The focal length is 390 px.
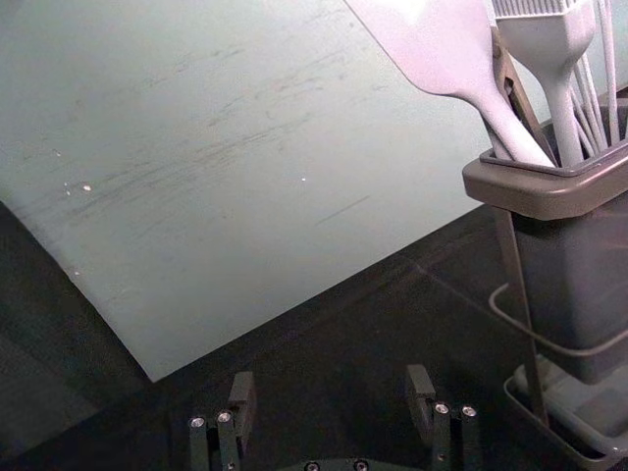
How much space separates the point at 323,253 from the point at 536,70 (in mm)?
623

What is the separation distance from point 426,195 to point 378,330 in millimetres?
484

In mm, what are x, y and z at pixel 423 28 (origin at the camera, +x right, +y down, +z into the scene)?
(40, -74, 142)

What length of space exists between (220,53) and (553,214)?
1.882 feet

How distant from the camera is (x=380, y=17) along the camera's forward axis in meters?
0.141

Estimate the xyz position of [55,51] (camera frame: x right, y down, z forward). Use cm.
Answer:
(-35.5, -24.3, 52.3)

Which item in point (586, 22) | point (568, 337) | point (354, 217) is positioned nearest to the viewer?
point (586, 22)

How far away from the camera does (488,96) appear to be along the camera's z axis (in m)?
0.155

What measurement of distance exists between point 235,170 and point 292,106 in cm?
14.4

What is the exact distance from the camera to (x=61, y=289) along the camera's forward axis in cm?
57.4

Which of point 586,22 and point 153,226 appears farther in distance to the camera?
point 153,226

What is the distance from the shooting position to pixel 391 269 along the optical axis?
43.9cm

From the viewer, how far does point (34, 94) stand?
20.88 inches

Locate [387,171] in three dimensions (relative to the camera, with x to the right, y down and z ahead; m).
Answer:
(0.137, -0.112, 0.743)

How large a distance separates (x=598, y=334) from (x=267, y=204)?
1.846 ft

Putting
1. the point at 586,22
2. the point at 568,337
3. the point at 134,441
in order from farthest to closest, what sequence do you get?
1. the point at 134,441
2. the point at 568,337
3. the point at 586,22

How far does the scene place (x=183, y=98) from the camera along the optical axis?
591 mm

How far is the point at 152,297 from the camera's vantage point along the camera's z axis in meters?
0.667

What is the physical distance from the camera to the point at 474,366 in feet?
0.969

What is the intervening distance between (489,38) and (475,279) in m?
0.267

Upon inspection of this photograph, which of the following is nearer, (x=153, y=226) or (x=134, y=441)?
(x=134, y=441)

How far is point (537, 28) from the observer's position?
0.415ft
